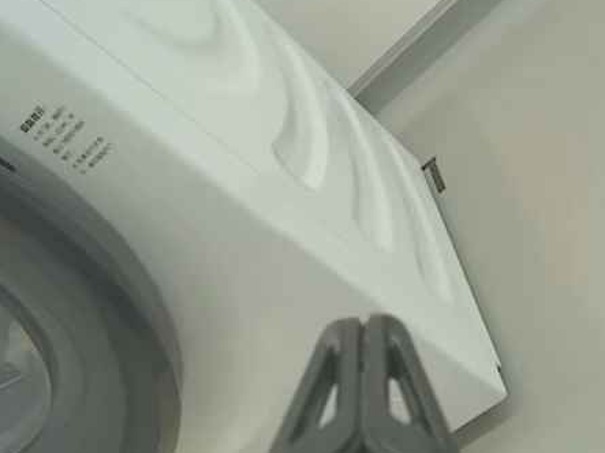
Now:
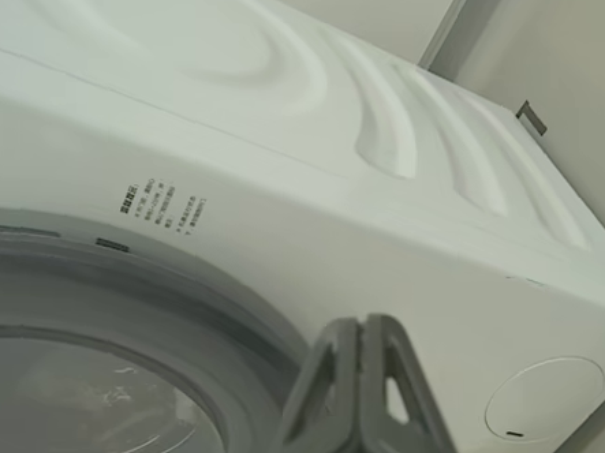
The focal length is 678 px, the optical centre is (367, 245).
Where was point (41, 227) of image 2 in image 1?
out of view
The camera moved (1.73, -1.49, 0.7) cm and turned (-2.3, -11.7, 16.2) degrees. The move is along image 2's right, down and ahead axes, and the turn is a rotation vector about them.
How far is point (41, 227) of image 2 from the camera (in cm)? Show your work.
In image 1: out of view, so can't triangulate
Depth ≈ 38.8 cm
